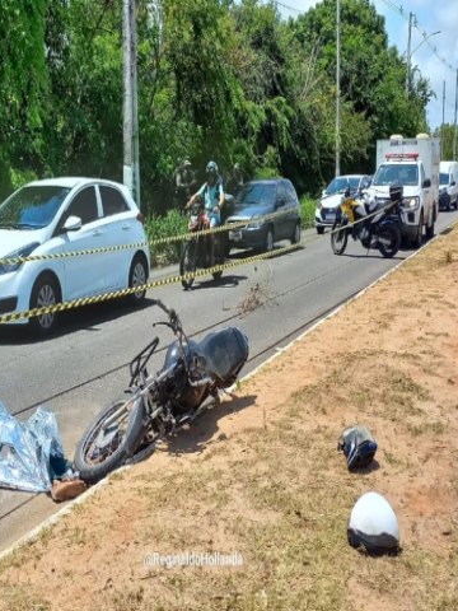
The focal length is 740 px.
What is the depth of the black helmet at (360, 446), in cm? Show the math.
Opposite edges: (357, 425), (357, 471)
True size: about 30.6 cm
Apparent size = 471 - 425 = 46 px
Distance = focal length * true size / apparent size = 740 * 30.6 / 46 = 492.3 cm
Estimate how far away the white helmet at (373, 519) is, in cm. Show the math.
Opposite edges: (374, 491), (374, 553)
True size: about 32.5 cm
Apparent size = 553 - 491 = 62 px
Distance = focal length * true size / apparent size = 740 * 32.5 / 62 = 387.9 cm
